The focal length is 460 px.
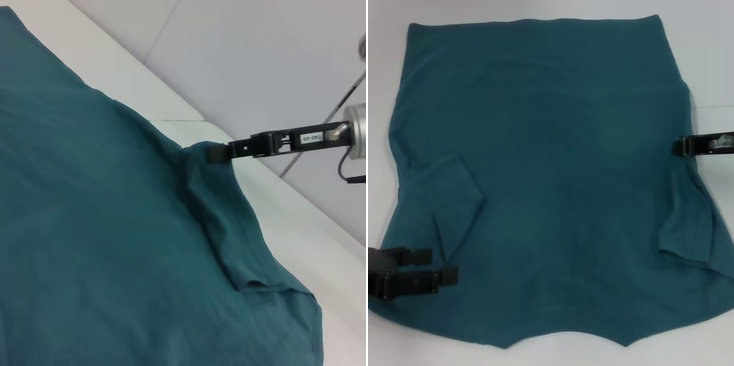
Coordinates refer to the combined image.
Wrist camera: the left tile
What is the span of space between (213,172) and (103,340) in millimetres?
294

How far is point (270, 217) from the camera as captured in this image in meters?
0.686

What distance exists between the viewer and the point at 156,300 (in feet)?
1.239

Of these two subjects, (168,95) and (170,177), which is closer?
(170,177)

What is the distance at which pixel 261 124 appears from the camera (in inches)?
35.27

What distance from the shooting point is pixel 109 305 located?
0.341 metres

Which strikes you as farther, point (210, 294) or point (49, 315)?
point (210, 294)

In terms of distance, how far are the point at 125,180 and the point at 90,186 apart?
0.201ft

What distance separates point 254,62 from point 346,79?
0.550 ft

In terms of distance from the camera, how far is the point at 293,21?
0.841m

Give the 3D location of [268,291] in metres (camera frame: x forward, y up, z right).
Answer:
(0.493, -0.113, 0.089)

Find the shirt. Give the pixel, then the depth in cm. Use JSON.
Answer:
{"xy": [72, 198], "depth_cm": 42.7}

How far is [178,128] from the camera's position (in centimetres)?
78.9

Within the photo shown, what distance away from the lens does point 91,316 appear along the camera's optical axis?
324 millimetres

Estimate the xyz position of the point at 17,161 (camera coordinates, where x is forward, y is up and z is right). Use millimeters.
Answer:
(426, 20, -153)

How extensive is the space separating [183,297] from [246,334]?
0.065 metres

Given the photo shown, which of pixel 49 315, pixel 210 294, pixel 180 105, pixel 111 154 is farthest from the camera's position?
pixel 180 105

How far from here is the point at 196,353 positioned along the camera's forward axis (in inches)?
13.96
